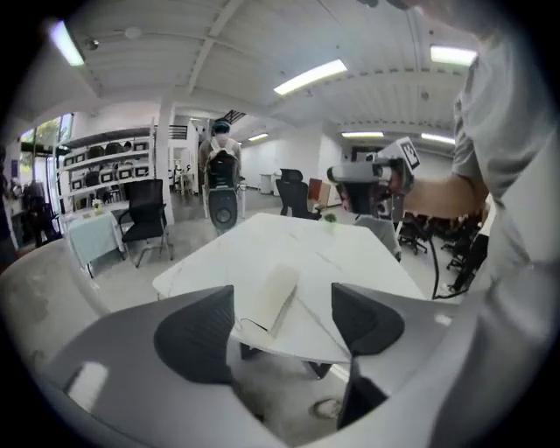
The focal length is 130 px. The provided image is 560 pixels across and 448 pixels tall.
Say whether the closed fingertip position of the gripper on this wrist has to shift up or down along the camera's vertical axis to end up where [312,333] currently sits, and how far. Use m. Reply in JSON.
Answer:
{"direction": "down", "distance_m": 0.146}

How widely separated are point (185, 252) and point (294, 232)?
177.1 cm

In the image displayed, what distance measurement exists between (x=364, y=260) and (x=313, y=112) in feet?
13.170

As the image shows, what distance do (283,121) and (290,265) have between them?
14.031 feet

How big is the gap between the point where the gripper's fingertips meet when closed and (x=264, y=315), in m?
0.148

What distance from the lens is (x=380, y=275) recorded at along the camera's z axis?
1.092 feet

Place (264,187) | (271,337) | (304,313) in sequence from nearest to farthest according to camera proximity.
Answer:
(271,337)
(304,313)
(264,187)

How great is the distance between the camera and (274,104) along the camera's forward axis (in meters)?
2.720

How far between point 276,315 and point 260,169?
6.047 m

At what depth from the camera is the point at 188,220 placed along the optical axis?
8.663 ft

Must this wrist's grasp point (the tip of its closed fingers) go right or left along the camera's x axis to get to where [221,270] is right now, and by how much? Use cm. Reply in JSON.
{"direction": "left", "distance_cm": 17.9}

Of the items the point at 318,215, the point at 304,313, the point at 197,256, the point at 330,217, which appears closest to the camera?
the point at 304,313

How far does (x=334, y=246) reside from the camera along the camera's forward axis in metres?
0.502

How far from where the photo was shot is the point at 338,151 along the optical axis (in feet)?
13.732

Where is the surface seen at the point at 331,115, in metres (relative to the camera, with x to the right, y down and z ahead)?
(1.323, -2.949, 2.961)

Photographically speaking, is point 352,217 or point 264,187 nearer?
point 352,217

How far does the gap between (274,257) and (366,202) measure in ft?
1.006

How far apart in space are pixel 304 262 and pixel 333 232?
31.0cm

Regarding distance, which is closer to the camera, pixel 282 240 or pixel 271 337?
pixel 271 337

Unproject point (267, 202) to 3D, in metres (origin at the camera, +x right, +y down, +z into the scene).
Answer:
(-0.549, -0.642, 4.375)

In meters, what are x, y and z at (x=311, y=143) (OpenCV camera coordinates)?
(0.868, -2.387, 3.648)

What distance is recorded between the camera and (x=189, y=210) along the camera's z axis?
3127 mm

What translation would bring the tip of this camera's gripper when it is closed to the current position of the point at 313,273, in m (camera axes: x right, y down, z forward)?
(0.076, 0.092, 0.239)

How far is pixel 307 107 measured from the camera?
2684 millimetres

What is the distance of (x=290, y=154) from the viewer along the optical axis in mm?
4322

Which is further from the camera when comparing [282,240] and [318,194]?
[318,194]

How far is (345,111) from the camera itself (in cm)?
259.7
